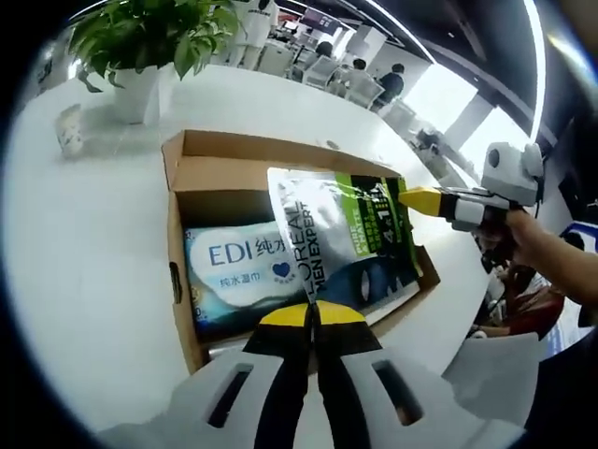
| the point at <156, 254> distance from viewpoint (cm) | 17 |
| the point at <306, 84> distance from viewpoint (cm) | 250 |
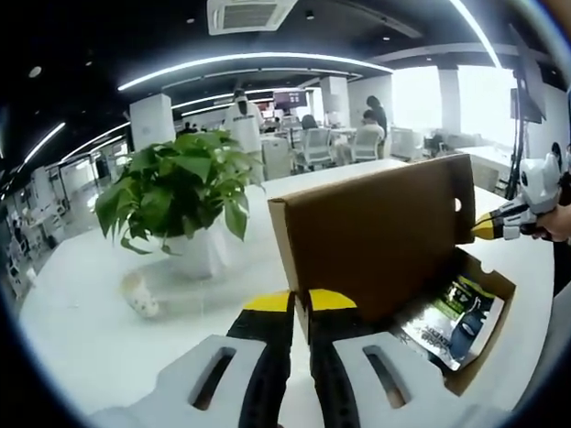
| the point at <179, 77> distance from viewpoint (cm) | 337 |
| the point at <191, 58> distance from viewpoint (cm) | 255 |
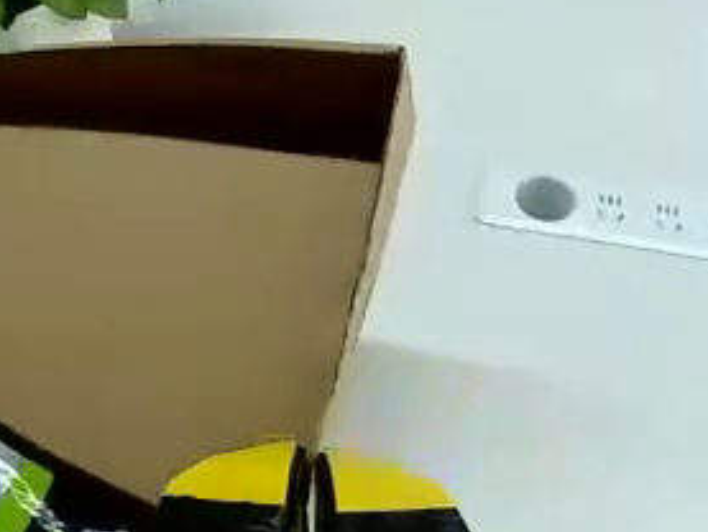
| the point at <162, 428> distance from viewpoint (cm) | 16 |
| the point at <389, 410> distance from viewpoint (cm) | 26 |
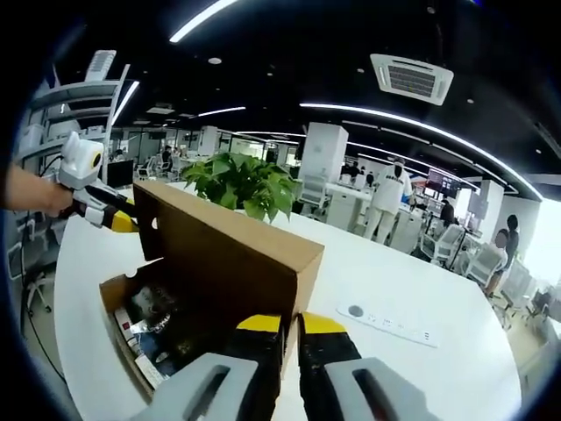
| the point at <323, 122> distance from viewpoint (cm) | 500 |
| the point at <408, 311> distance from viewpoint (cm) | 40 |
